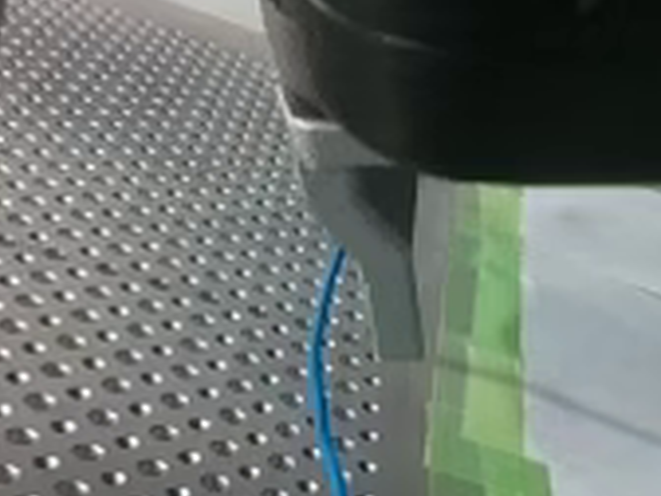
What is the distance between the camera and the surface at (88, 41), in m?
~0.732 metres.
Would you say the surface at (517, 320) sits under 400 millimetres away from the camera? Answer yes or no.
No.
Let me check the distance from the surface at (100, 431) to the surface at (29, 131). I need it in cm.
~23.1 centimetres.
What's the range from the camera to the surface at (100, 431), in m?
~0.404 metres.
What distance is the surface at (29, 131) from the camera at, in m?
~0.595 metres.
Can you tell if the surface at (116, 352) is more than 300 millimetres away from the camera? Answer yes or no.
Yes.
